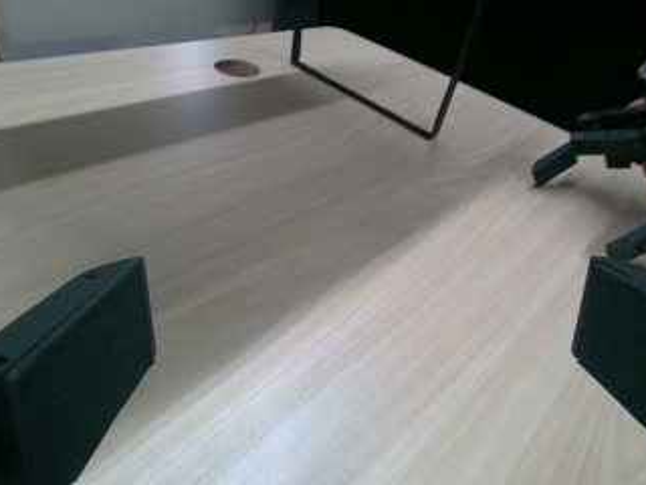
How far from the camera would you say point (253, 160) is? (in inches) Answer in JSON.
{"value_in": 12.2}
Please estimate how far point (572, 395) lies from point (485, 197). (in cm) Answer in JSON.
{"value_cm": 16.6}
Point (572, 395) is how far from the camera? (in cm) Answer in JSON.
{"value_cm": 20.9}
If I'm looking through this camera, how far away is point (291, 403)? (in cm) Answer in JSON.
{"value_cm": 17.9}
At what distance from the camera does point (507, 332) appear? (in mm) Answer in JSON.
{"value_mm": 232}
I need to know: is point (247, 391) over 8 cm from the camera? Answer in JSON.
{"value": true}
